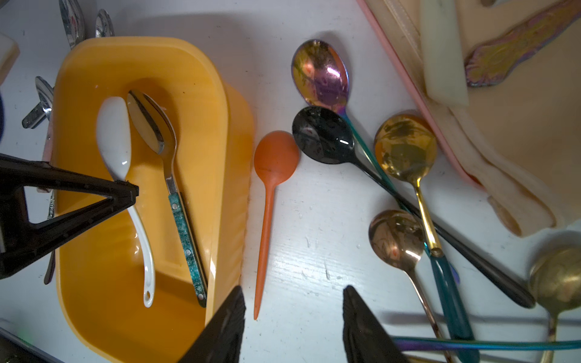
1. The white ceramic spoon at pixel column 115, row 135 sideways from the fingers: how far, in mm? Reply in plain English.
It's 133 mm left.
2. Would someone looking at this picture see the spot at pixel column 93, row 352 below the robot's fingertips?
Yes.
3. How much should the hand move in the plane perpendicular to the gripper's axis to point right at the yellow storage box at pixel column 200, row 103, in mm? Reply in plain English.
Correction is 89 mm left and 61 mm up.
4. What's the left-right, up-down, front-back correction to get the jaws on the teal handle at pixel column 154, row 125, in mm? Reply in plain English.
Looks like 132 mm left, 44 mm up and 134 mm forward.
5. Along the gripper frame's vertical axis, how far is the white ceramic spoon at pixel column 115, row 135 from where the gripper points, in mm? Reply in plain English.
For the arm to point straight at the white ceramic spoon at pixel column 115, row 135, its up/down shift in the tool frame is 47 mm up.
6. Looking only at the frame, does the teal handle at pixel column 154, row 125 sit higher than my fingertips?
Yes.
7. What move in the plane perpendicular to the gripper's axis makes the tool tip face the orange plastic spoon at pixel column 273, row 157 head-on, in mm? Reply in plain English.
15 mm left and 26 mm up should do it.
